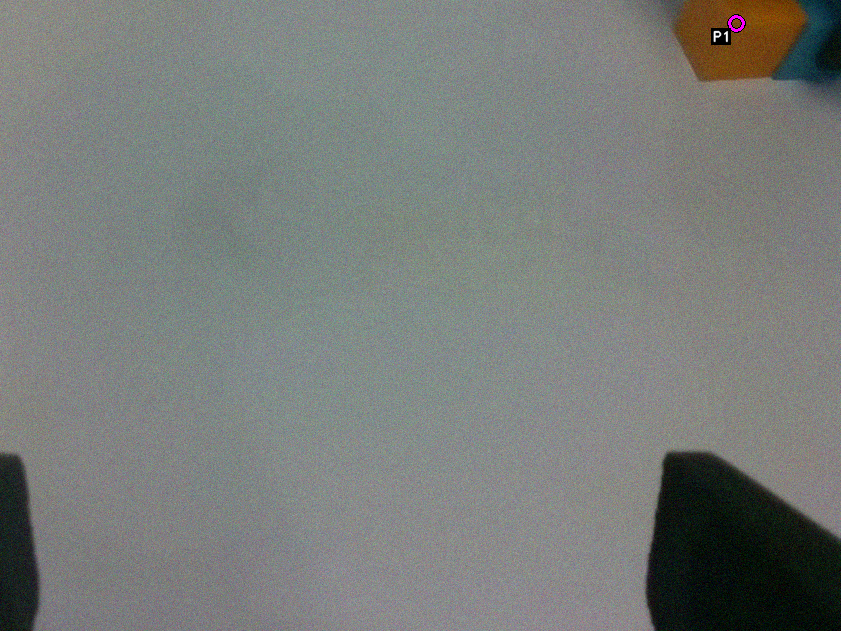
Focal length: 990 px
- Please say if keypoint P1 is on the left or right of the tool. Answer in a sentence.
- In this image, keypoint P1 sits on the gripper's right.
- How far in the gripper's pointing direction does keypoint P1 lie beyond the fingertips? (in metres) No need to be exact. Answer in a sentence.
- For the fingertips to be even with keypoint P1, the arm must advance 0.37 m.
